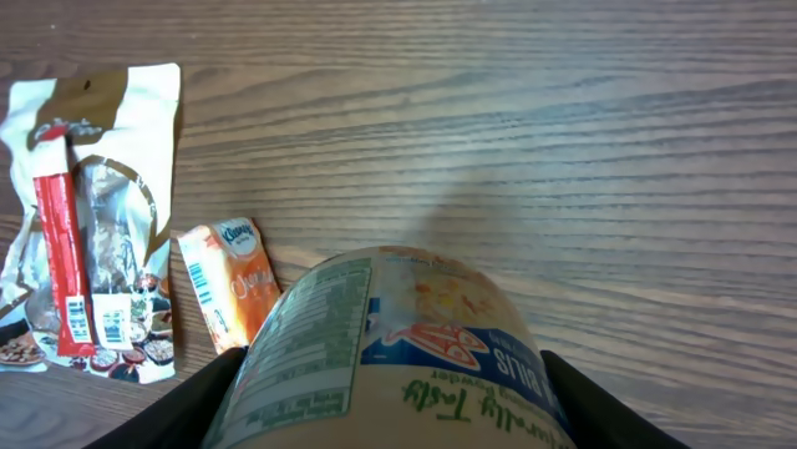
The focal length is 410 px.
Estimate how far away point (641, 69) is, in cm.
22.4
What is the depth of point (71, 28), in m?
0.305
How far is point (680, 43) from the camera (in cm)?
21.9
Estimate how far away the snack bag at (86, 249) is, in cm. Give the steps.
Actual size ≈ 21.8 cm
Edges: (84, 371), (90, 75)
Size in the image = √((90 − 84)² + (371 − 75)²) = 296 px
Distance from the camera = focal length × actual size ÷ size in the image = 410 × 21.8 ÷ 296 = 30.2 cm
